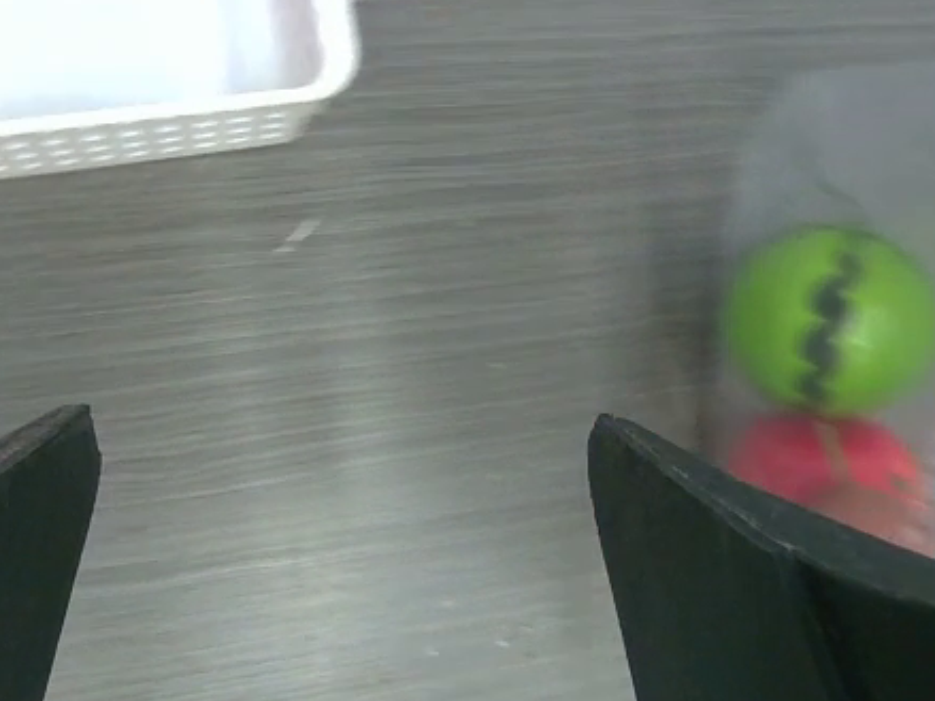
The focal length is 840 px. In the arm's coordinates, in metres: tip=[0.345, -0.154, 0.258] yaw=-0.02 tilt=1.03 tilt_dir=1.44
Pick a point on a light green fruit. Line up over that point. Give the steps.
Light green fruit: at (833, 318)
Where the gripper would land: (254, 441)
Offset right in the picture ≈ 0.217 m
Offset up in the picture ≈ 0.048 m
Picture right, in the arm's axes = (cos(yaw), sin(yaw)) = (cos(-0.02), sin(-0.02)) = (1.000, -0.020)
Picture up, in the arm's axes = (-sin(yaw), cos(yaw)) = (0.020, 1.000)
Move = offset right * picture right + offset up * picture up = 0.217 * (1.000, -0.020) + 0.048 * (0.020, 1.000) = (0.218, 0.044) m
Target = tip + move = (0.345, -0.154) + (0.218, 0.044) = (0.563, -0.110) m
Length of the move = sqrt(0.218^2 + 0.044^2) = 0.222 m
Lined up before the move (within 0.02 m)? 0.222 >= 0.02, so no
